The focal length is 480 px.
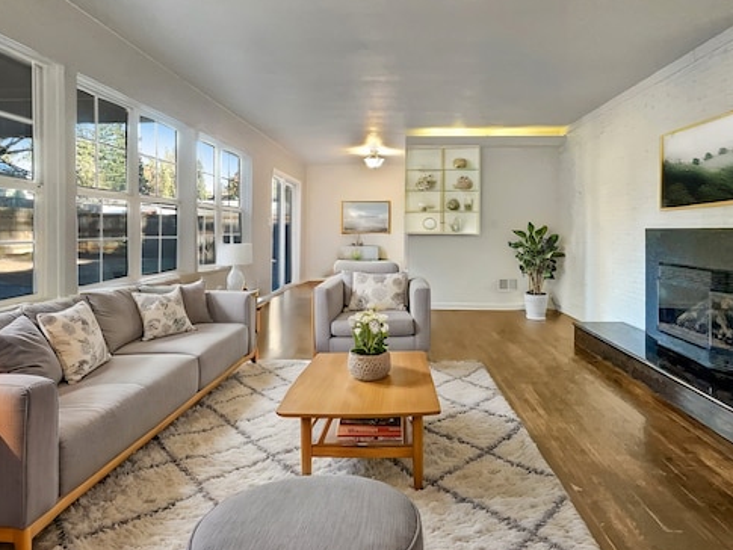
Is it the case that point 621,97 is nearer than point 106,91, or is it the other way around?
point 106,91

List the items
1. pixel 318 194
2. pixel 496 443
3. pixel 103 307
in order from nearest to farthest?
pixel 496 443
pixel 103 307
pixel 318 194

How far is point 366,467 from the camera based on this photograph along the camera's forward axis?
246cm

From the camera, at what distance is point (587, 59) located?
4.11 m

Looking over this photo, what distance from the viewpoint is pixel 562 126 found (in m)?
6.71

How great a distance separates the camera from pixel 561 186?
7.15 metres

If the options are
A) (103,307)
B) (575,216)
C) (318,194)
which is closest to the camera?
(103,307)

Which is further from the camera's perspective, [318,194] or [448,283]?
[318,194]

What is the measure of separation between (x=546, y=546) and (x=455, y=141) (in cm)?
639

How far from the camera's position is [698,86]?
379 centimetres

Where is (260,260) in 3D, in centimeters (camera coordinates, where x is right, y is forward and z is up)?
(-163, 774, 22)

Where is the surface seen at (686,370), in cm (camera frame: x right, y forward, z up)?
(227, 323, -68)

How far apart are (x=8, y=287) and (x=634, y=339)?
479 cm

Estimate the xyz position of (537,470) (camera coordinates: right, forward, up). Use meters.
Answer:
(0.85, 2.33, -0.97)

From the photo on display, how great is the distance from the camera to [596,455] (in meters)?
2.50

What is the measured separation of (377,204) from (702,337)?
26.4 ft

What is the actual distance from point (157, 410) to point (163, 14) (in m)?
2.71

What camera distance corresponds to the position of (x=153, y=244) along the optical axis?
194 inches

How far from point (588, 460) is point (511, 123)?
17.0 ft

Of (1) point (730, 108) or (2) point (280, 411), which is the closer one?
(2) point (280, 411)

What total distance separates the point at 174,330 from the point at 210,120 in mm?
3098

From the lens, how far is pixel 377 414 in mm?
2167

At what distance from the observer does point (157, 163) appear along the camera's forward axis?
495 centimetres
